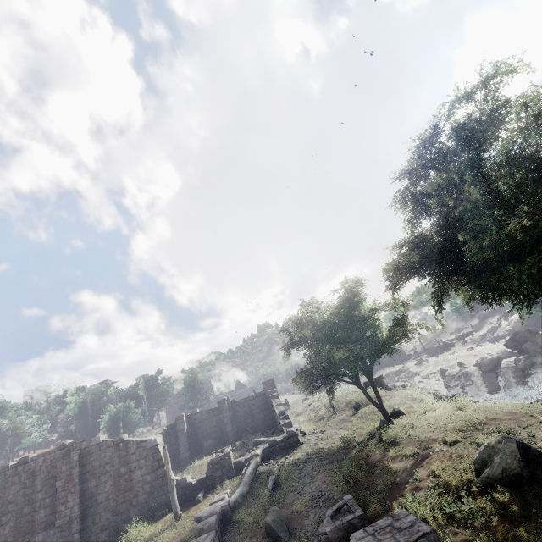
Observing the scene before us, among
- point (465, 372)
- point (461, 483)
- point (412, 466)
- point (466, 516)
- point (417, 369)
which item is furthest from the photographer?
point (417, 369)

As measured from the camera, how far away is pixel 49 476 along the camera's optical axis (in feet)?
57.3

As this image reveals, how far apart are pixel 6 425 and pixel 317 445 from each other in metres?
73.9

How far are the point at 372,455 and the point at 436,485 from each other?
15.0 feet

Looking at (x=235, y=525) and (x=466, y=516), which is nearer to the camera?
(x=466, y=516)

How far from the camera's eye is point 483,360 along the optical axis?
42250 millimetres

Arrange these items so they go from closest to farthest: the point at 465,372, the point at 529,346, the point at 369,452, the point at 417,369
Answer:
the point at 369,452 < the point at 529,346 < the point at 465,372 < the point at 417,369

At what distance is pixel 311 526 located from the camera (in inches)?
392

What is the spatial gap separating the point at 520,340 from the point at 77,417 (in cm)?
7917

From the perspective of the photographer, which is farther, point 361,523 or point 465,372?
point 465,372

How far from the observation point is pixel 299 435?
19.6 metres

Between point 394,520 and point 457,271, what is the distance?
297 inches

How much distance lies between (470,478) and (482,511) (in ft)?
4.99

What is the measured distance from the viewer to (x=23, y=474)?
17.5 metres

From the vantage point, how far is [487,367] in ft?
136

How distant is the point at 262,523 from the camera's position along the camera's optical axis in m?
11.4

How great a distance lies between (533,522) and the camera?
248 inches

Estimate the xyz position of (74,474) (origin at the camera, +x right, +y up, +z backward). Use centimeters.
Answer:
(-1246, -1294, -1722)

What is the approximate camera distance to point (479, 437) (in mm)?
10906

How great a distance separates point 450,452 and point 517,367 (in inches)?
1427

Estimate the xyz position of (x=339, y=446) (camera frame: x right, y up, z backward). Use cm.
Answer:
(385, -993, -1531)

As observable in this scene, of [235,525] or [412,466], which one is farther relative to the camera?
[235,525]

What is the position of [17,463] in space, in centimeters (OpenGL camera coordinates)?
(-1661, -1262, -1775)
